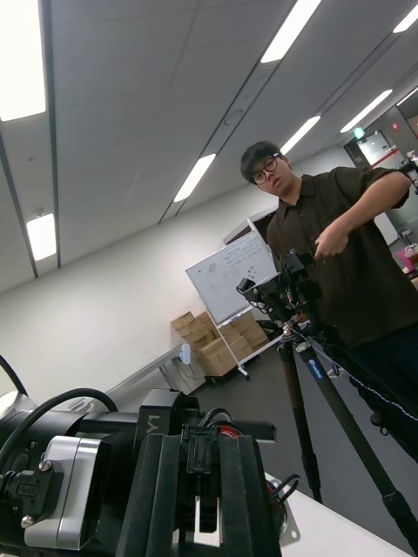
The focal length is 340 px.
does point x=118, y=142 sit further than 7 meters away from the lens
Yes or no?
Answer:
No.
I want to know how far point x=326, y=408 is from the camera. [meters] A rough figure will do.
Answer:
2.7 meters.
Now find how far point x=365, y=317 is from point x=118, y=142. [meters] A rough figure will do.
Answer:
2.7 meters.
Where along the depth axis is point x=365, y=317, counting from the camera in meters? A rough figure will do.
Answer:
1.2 meters.
